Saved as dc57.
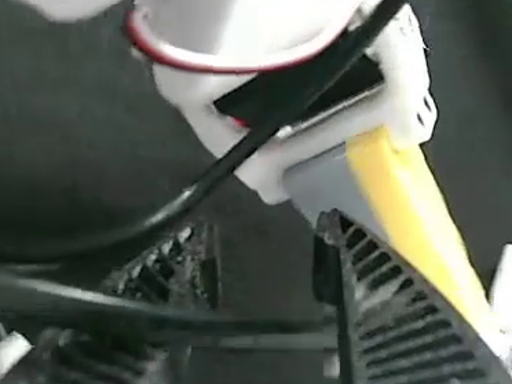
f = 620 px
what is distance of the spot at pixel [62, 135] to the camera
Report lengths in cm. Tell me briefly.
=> Roughly 22.3 centimeters from the viewpoint.
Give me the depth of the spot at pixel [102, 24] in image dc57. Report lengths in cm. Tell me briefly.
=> Somewhere near 24.6 centimeters.
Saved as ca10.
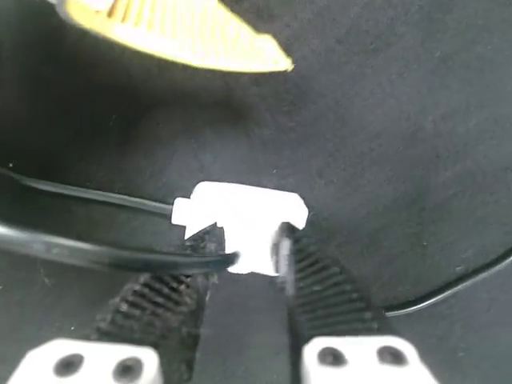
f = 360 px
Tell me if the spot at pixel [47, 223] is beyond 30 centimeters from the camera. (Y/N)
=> N
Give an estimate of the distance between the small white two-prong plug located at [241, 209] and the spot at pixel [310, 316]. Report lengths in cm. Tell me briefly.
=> Roughly 6.0 centimeters.
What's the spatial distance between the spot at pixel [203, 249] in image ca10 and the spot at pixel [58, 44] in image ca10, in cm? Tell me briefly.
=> Roughly 10.2 centimeters in a straight line.
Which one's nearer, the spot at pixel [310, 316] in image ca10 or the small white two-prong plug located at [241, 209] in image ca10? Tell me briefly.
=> The spot at pixel [310, 316] in image ca10 is closer to the camera.
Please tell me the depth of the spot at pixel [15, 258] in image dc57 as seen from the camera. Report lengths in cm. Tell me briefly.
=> That's 20.3 centimeters.
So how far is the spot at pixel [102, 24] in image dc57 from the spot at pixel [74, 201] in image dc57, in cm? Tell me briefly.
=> About 7.5 centimeters, straight-line.
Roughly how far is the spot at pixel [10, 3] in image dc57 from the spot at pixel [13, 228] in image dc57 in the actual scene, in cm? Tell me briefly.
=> Close to 8.3 centimeters.
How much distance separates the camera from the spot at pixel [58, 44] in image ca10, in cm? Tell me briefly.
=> About 14.6 centimeters.
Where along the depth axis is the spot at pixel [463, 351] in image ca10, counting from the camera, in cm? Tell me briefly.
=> It's 20.5 centimeters away.
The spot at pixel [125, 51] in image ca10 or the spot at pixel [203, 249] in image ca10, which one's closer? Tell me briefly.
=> Closer: the spot at pixel [203, 249] in image ca10
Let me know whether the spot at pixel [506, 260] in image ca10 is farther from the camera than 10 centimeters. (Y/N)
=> Y
